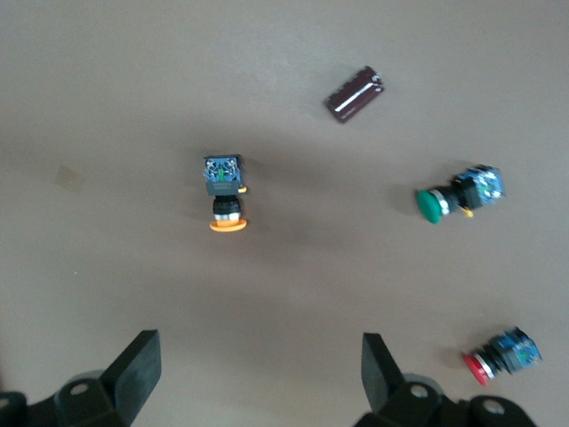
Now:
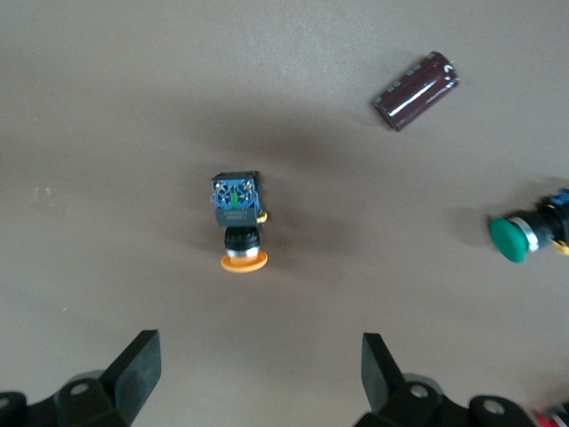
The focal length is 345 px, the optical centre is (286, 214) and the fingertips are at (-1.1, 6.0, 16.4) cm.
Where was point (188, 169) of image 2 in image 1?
[183, 152]
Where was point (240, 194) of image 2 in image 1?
[225, 170]
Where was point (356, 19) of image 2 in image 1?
[312, 42]
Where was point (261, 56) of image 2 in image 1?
[242, 67]
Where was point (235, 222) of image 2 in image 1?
[222, 191]
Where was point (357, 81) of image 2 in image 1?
[314, 86]
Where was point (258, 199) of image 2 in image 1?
[239, 175]
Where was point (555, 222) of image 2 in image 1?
[460, 192]
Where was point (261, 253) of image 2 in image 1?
[241, 218]
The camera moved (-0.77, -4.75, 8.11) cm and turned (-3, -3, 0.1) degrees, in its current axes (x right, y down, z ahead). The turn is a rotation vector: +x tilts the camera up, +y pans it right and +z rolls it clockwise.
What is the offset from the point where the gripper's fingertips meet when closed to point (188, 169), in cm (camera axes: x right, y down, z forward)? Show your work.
In image 1: (183, 152)
Lens distortion: small
Without the rotation = (183, 152) rotated by (3, 3, -0.1) degrees = (201, 134)
Shift in y = 134 - 169 = -35 px
Pixels from centre = 134 - 214 = -80 px
Depth = (focal length · move down - pixels from centre · move ahead) / shift = (345 · (-4.75) - (-80) · 8.11) / (-35) = (-1638.75 - (-648.8)) / (-35) = -989.95 / (-35) = 28.3 cm
Right of the camera = (x - centre x) · depth / focal length = (188 - 286) · 28.3 / 345 = -8.0 cm
Down from the camera = (y - centre y) · depth / focal length = (169 - 214) · 28.3 / 345 = -3.7 cm
Offset = (right, down, depth) - fingertips = (-8.0, -3.7, 28.3) - (-1.1, 6.0, 16.4) = (-6.9, -9.7, 11.9) cm
Between the fingers? no
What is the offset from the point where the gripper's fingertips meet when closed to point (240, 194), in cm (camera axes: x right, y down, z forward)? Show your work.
In image 1: (225, 170)
Lens distortion: small
Without the rotation = (225, 170) rotated by (3, 3, -0.1) degrees = (243, 152)
Shift in y = 152 - 194 = -42 px
Pixels from centre = 152 - 214 = -62 px
Depth = (focal length · move down - pixels from centre · move ahead) / shift = (345 · (-4.75) - (-62) · 8.11) / (-42) = (-1638.75 - (-502.82)) / (-42) = -1135.93 / (-42) = 27.0 cm
Right of the camera = (x - centre x) · depth / focal length = (240 - 286) · 27.0 / 345 = -3.6 cm
Down from the camera = (y - centre y) · depth / focal length = (194 - 214) · 27.0 / 345 = -1.6 cm
Offset = (right, down, depth) - fingertips = (-3.6, -1.6, 27.0) - (-1.1, 6.0, 16.4) = (-2.5, -7.6, 10.6) cm
Between the fingers? no
